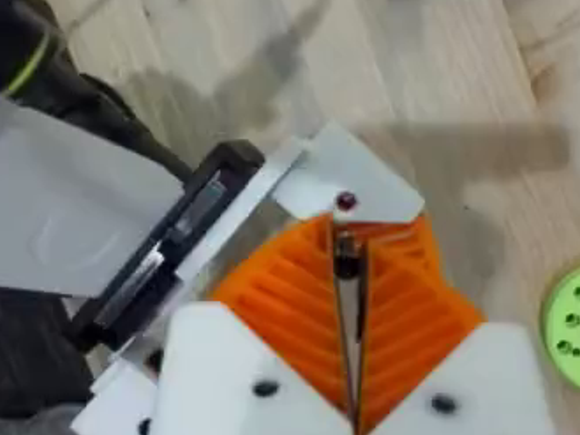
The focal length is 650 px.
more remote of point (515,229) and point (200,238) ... Point (515,229).
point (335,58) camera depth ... 43.0 cm.
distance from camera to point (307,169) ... 25.8 cm.
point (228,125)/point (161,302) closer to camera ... Point (161,302).
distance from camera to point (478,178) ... 42.7 cm.
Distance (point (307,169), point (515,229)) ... 22.7 cm.
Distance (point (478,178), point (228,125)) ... 17.4 cm.
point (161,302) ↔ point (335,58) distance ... 23.2 cm.
